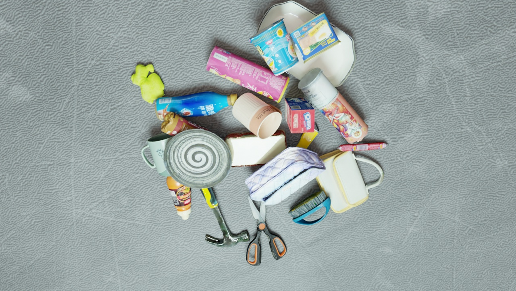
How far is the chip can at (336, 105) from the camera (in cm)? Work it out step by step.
Edges: (305, 74), (360, 141)
Actual span across the view ≈ 22.3 cm
Span in pixels = √((360 − 305)² + (141 − 74)²) = 87 px
Focal length ≈ 370 px
Distance = focal length × actual span / span in pixels = 370 × 22.3 / 87 = 94.8 cm
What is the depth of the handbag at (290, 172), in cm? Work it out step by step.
Edges: (250, 198), (315, 152)
Actual span across the view ≈ 21.2 cm
Span in pixels = √((315 − 250)² + (198 − 152)²) = 80 px
Distance = focal length × actual span / span in pixels = 370 × 21.2 / 80 = 98.0 cm
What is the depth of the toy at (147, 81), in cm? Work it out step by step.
Edges: (137, 64), (158, 98)
Actual span across the view ≈ 10.7 cm
Span in pixels = √((158 − 137)² + (98 − 64)²) = 40 px
Distance = focal length × actual span / span in pixels = 370 × 10.7 / 40 = 99.0 cm
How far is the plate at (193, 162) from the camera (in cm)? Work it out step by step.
Edges: (163, 158), (231, 158)
Actual span across the view ≈ 17.9 cm
Span in pixels = 231 − 163 = 68 px
Distance = focal length × actual span / span in pixels = 370 × 17.9 / 68 = 97.4 cm
